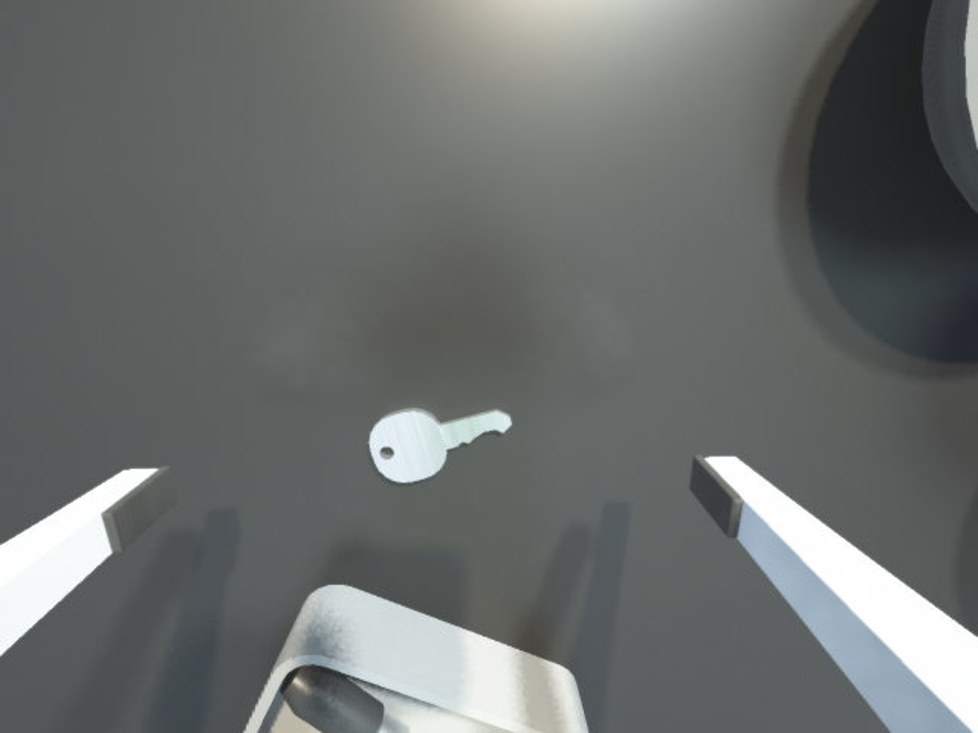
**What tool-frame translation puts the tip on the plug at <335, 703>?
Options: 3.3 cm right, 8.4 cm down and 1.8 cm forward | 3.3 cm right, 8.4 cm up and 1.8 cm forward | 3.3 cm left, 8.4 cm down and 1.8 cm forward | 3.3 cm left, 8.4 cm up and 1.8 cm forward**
3.3 cm left, 8.4 cm down and 1.8 cm forward

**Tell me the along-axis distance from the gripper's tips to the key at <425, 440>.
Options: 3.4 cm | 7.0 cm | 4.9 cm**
3.4 cm

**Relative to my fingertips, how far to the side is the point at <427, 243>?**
0.4 cm left

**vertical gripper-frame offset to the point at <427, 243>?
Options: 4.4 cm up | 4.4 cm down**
4.4 cm up

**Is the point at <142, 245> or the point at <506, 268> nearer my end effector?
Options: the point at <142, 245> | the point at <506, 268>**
the point at <506, 268>

